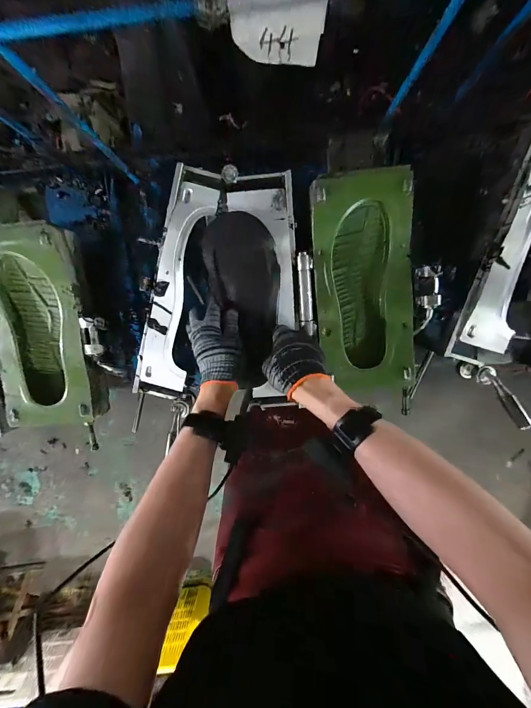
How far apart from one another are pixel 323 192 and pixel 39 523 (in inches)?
86.96

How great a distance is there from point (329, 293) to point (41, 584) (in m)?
2.250

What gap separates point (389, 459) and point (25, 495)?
201.5cm

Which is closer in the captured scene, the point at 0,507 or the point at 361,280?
the point at 361,280

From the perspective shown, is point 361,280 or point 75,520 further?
point 75,520

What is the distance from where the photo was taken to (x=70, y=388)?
1.900 feet

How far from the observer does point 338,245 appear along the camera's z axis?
53.6 centimetres

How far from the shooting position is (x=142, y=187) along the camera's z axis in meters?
0.656

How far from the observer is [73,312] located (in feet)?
1.811

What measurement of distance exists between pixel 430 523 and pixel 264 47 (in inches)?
22.25

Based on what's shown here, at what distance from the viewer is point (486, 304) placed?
501 millimetres

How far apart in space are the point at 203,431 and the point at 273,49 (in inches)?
19.32

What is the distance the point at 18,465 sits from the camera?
61.81 inches

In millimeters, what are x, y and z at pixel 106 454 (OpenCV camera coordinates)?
(-840, 533, 1550)

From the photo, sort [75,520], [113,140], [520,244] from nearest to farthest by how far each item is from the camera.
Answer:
[520,244] < [113,140] < [75,520]

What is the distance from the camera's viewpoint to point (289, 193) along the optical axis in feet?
1.631

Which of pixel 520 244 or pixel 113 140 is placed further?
pixel 113 140

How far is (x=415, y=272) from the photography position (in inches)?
20.06

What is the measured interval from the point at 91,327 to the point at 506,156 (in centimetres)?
77.0

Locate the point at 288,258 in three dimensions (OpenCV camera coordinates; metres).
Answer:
(0.039, -0.163, 0.499)

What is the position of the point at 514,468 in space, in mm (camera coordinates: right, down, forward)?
(1298, 599, 1529)

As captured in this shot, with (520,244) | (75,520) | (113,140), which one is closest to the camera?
(520,244)

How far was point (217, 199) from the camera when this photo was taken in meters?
0.515
